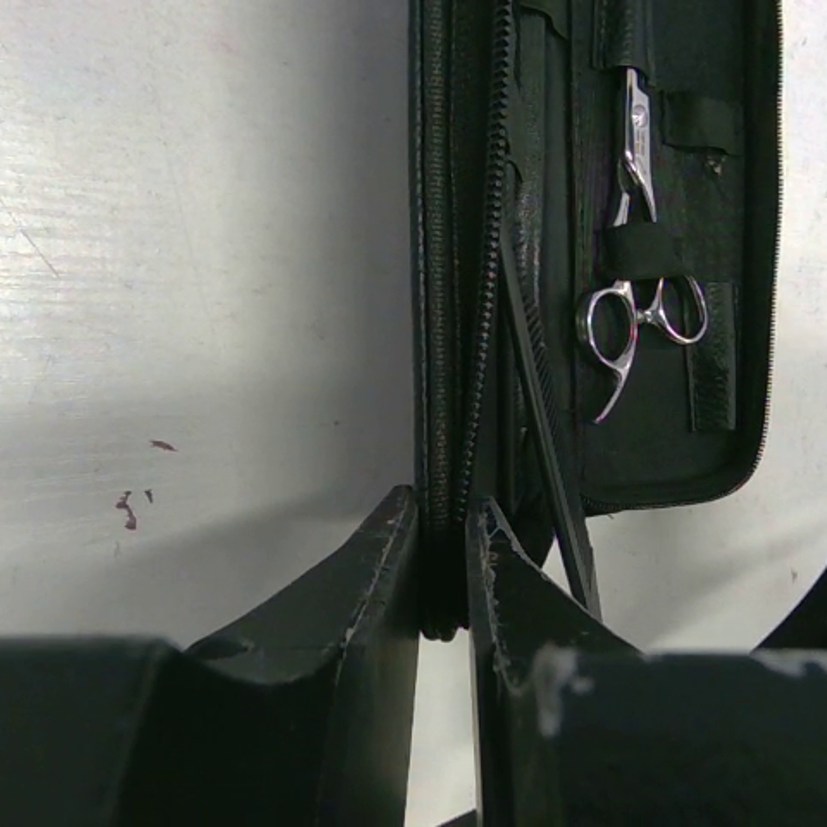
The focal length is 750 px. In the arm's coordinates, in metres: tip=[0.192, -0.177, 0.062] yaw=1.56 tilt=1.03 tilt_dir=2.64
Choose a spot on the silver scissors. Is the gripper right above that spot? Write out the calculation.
Silver scissors: pixel (633, 164)
Where the gripper would land: (322, 482)
Offset right in the image ≈ 0.094 m
Offset up in the image ≈ 0.094 m
Image right, in the arm's axes = (cos(yaw), sin(yaw)) = (cos(1.56), sin(1.56)) = (0.011, 1.000)
Image up, in the arm's axes = (-sin(yaw), cos(yaw)) = (-1.000, 0.011)
Move = offset right × image right + offset up × image up = 0.094 × (0.011, 1.000) + 0.094 × (-1.000, 0.011) = (-0.093, 0.095) m
Target = tip + move = (0.192, -0.177) + (-0.093, 0.095) = (0.099, -0.082) m
Distance to move = √((-0.093)² + 0.095²) = 0.133 m
Lined up (within 0.02 m)? 0.133 ≥ 0.02, so no
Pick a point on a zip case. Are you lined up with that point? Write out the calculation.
Zip case: pixel (531, 42)
Where the gripper would land: (322, 482)
Offset right in the image ≈ 0.053 m
Offset up in the image ≈ 0.121 m
Image right, in the arm's axes = (cos(yaw), sin(yaw)) = (cos(1.56), sin(1.56)) = (0.011, 1.000)
Image up, in the arm's axes = (-sin(yaw), cos(yaw)) = (-1.000, 0.011)
Move = offset right × image right + offset up × image up = 0.053 × (0.011, 1.000) + 0.121 × (-1.000, 0.011) = (-0.120, 0.054) m
Target = tip + move = (0.192, -0.177) + (-0.120, 0.054) = (0.072, -0.123) m
Distance to move = √((-0.120)² + 0.054²) = 0.132 m
Lined up (within 0.02 m)? 0.132 ≥ 0.02, so no
